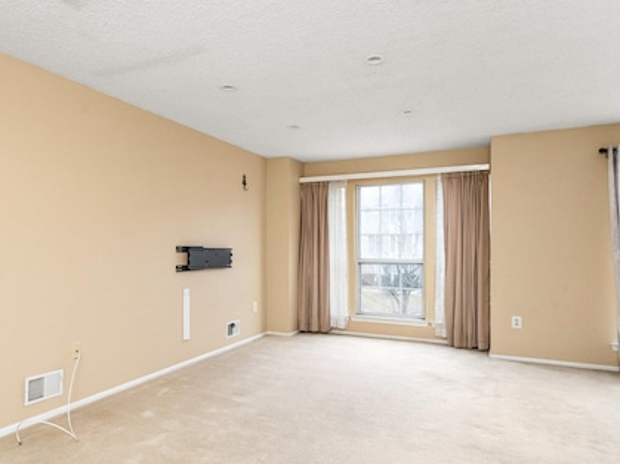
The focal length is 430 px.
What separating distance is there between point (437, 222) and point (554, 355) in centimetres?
191

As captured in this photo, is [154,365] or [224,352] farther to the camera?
[224,352]

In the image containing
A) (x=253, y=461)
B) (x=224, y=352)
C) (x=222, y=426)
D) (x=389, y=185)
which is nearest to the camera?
(x=253, y=461)

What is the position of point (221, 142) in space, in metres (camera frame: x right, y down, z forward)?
(-1.04, -1.03, 4.94)

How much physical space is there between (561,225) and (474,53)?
2679mm

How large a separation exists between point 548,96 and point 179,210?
3.38 metres

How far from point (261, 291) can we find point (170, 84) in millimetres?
3251

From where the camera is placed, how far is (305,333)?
606 centimetres

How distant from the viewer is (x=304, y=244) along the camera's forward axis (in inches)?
240

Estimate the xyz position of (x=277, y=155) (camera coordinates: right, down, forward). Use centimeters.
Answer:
(-46, -103, 590)

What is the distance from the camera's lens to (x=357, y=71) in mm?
3117

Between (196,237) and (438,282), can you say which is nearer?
(196,237)

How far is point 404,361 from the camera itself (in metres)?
4.72

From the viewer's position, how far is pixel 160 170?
3.93 m

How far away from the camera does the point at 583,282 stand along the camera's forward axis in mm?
4704

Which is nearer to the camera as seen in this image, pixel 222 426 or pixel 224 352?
pixel 222 426

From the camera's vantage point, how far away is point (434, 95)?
3.65 metres

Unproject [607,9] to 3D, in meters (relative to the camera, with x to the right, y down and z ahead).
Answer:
(1.53, -1.15, 2.44)

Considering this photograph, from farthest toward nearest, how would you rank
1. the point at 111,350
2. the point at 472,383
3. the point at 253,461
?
the point at 472,383 → the point at 111,350 → the point at 253,461

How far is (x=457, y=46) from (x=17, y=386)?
354 cm

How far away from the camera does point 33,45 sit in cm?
252

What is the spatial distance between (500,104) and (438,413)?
8.62 feet

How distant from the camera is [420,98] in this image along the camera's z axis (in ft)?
12.2
